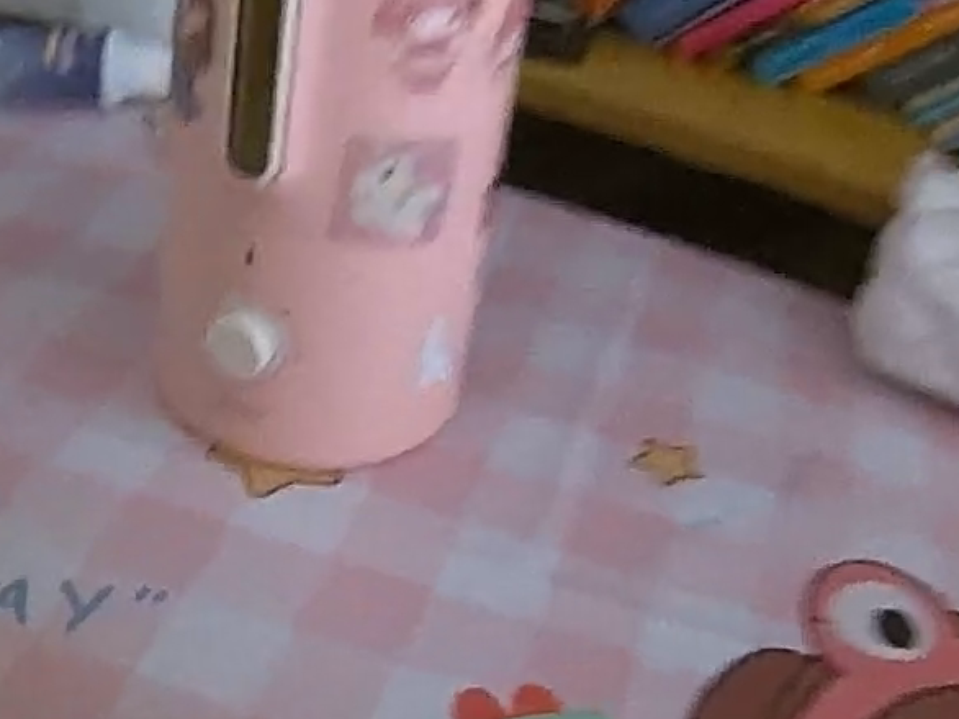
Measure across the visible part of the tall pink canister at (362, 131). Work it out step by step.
Physical span ~ 7.9 cm
Edge pixels: (167, 110), (504, 147)
Apparent span = sqrt((504 - 167)**2 + (147 - 110)**2) = 339 px
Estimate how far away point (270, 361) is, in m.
0.295
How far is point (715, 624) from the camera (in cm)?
29.8
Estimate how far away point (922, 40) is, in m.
0.445
